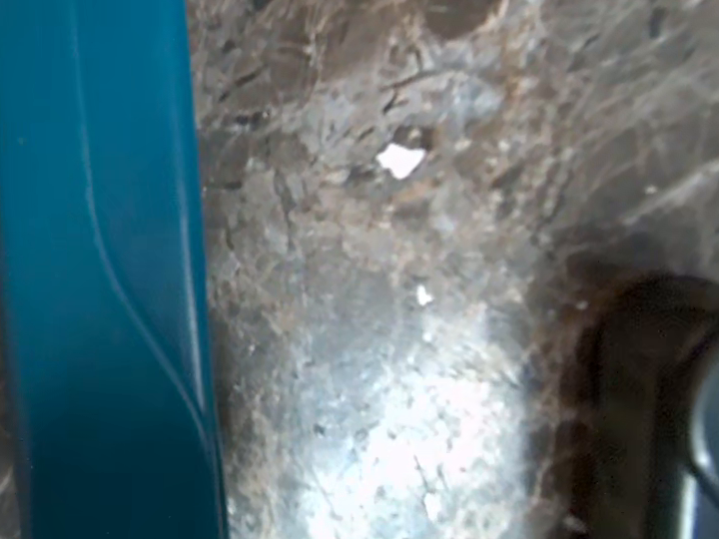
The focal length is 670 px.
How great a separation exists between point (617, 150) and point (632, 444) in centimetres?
4.9

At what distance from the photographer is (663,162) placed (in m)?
0.147

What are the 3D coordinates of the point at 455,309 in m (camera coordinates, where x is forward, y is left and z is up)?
(0.139, -0.015, -0.007)

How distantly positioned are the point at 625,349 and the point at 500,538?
0.134 feet

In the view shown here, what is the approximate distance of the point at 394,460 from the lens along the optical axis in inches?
5.45

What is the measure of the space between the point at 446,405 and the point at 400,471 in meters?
0.015

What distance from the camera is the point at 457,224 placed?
0.137 metres

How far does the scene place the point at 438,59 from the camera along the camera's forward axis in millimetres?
132

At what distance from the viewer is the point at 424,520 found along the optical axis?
14.1 cm

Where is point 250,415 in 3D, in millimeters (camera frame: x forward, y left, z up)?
(129, 22, -26)

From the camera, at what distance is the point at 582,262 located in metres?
0.144

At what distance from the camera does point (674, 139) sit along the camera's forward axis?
0.481ft

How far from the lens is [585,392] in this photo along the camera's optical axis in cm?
14.8

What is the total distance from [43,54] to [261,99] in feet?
0.159

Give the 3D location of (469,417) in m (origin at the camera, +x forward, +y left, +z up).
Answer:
(0.142, -0.018, -0.026)

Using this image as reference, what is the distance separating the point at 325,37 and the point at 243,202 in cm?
3.2

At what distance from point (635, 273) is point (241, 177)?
7.5 cm

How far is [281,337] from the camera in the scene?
5.10 inches
